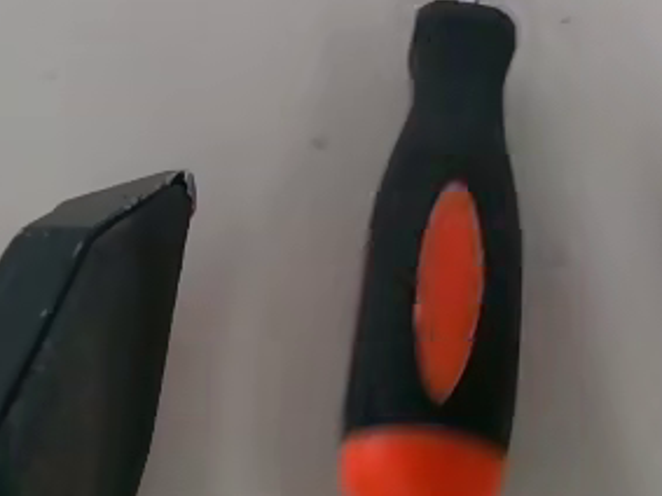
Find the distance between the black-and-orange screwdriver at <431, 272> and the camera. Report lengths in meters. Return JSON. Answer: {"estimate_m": 0.121}
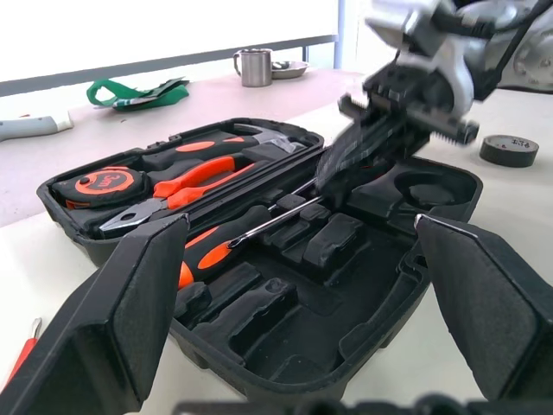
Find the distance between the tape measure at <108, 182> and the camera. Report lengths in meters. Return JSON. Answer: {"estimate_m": 0.268}
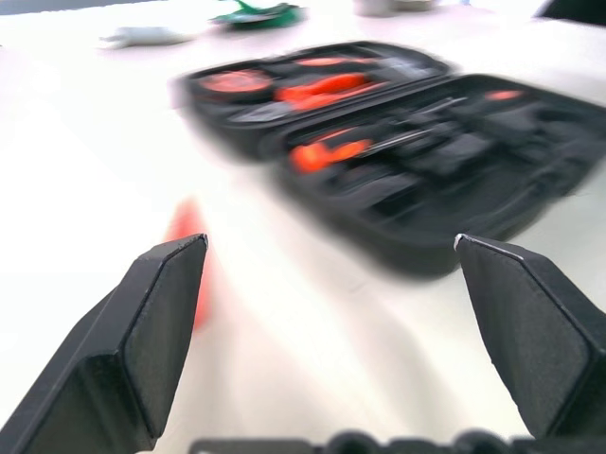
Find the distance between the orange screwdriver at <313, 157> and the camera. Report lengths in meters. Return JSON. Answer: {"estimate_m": 0.221}
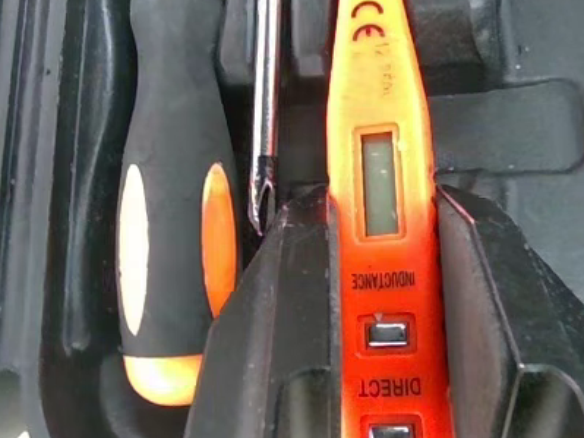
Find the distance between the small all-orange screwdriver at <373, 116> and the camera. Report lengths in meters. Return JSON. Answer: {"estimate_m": 0.093}
